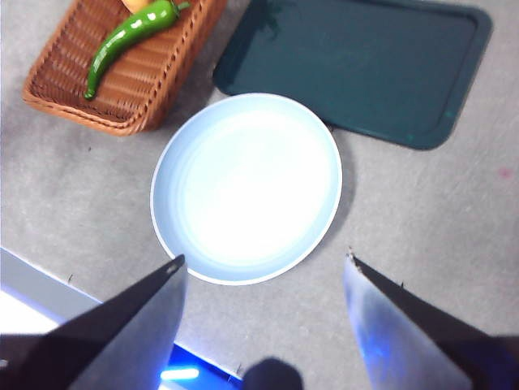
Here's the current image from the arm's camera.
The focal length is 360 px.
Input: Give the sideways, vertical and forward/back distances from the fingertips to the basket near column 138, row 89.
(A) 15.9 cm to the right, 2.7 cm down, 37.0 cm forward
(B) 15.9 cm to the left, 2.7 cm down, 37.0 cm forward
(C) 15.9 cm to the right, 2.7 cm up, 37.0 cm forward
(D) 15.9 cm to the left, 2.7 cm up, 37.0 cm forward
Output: (D)
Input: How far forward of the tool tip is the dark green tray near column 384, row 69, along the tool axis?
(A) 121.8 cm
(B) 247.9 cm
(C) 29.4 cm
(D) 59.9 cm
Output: (C)
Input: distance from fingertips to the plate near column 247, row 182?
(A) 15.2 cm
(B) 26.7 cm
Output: (B)
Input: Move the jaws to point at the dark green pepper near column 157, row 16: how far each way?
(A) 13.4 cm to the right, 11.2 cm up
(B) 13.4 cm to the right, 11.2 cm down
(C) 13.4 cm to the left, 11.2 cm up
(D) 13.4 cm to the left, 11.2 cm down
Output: (C)
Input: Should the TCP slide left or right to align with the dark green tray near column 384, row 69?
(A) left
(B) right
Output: (B)
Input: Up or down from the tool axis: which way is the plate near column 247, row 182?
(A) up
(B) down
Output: (B)
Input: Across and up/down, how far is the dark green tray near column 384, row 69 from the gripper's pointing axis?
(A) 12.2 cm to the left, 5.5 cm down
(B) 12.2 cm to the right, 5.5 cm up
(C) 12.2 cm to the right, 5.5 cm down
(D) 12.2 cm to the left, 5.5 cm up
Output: (B)
